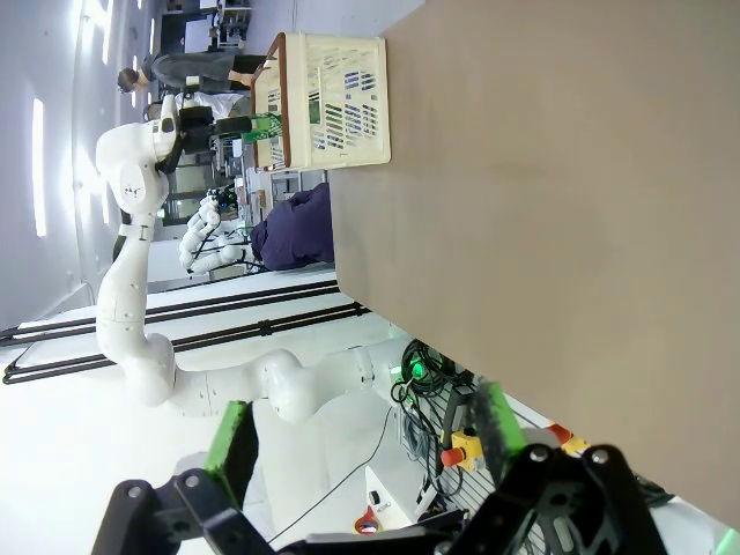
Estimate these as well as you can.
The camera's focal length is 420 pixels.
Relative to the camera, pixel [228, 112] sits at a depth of 313.3 centimetres.
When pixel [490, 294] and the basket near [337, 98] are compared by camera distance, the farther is the basket near [337, 98].
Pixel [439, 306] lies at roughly 69.5 centimetres from the camera.
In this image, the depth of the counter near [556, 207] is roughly 42.9 centimetres.
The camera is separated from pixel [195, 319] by 159.0 centimetres.
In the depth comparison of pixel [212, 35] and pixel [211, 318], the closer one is pixel [211, 318].
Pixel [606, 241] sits 37.3 centimetres from the camera.
